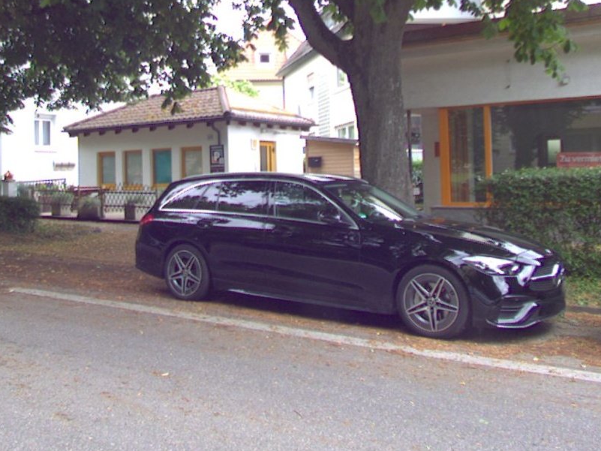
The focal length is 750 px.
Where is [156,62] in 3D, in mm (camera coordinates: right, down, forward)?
(-2798, -3086, 14204)

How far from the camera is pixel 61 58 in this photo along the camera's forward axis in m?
18.7

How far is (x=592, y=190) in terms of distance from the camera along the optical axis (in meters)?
9.29

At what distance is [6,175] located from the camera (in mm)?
25790

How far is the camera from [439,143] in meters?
17.0

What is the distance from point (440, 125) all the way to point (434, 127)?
1756 mm

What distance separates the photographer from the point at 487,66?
48.6 ft

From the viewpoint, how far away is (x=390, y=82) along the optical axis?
1014cm

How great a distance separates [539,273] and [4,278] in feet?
22.5

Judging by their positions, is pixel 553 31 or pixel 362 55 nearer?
pixel 553 31

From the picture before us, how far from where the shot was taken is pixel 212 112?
822 inches

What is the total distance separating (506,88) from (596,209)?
6.13m

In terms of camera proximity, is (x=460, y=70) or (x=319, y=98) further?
(x=319, y=98)

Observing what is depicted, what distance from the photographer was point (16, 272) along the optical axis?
10574 mm

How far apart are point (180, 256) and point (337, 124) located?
23621mm

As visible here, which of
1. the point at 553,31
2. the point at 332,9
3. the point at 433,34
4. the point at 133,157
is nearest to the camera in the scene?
the point at 553,31

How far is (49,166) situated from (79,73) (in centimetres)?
1247

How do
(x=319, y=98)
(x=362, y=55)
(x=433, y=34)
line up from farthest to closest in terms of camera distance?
(x=319, y=98)
(x=433, y=34)
(x=362, y=55)

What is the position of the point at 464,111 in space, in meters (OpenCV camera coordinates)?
(3.42, -2.40, 16.54)

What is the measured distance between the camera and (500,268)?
6.75 metres

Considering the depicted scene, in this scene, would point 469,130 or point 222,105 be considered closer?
point 469,130

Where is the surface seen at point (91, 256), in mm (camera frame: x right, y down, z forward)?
(-3660, 535, 12831)

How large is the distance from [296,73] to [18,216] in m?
24.6
